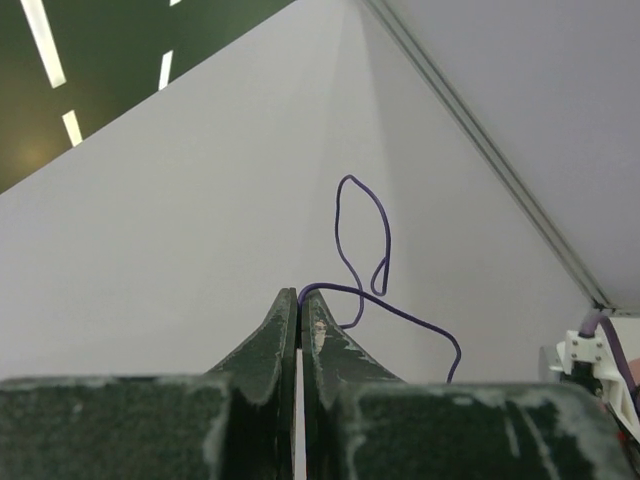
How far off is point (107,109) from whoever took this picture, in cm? 247.5 cm, roughly.
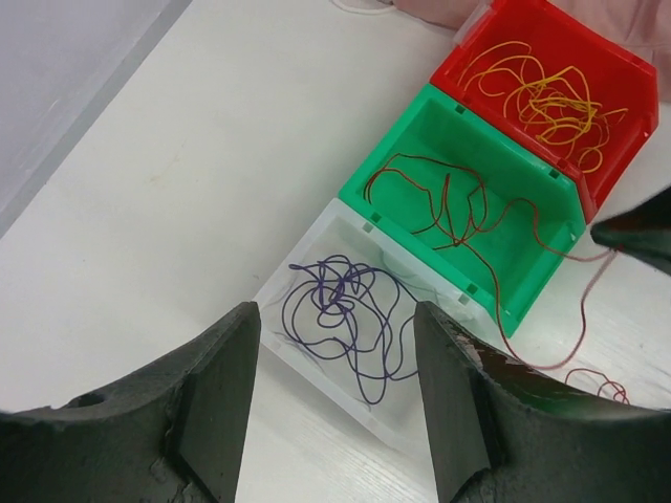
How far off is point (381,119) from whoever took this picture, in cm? 44.4 cm, roughly.
